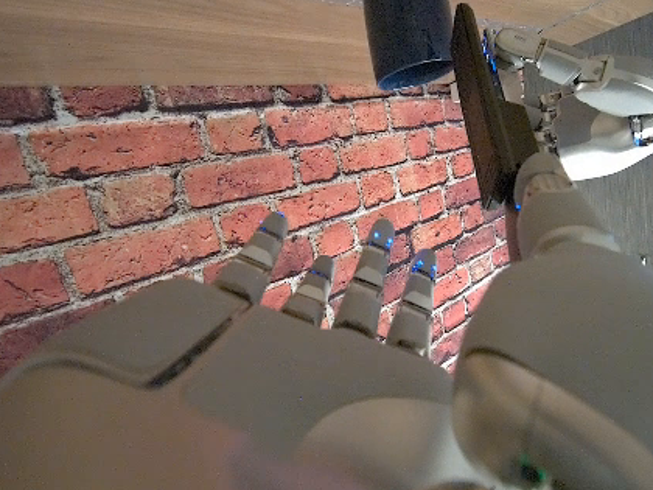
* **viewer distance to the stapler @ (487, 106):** 20.8 cm
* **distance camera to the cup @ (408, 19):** 29.4 cm
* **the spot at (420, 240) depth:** 80.5 cm
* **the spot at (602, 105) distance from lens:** 21.7 cm
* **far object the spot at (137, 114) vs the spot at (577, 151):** The spot at (137, 114)
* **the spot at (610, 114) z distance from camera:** 23.5 cm
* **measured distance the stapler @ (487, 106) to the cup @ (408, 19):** 13.4 cm
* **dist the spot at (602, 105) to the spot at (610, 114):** 3.0 cm
